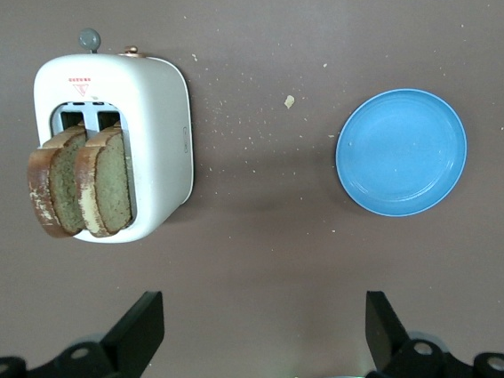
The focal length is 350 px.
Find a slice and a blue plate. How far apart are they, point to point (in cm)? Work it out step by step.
Slice: pixel (52, 162), depth ≈ 33.0 cm
Blue plate: pixel (402, 144), depth ≈ 53.7 cm
Difference across the image ≈ 40.8 cm
Depth difference = 53.7 - 33.0 = 20.7 cm
Straight-line distance = √(difference across the image² + depth difference²) = √(40.8² + 20.7²) = 45.8 cm
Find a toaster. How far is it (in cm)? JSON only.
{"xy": [131, 89], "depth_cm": 37.4}
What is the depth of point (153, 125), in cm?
39.8
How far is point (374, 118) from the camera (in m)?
0.53
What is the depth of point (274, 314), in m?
0.62
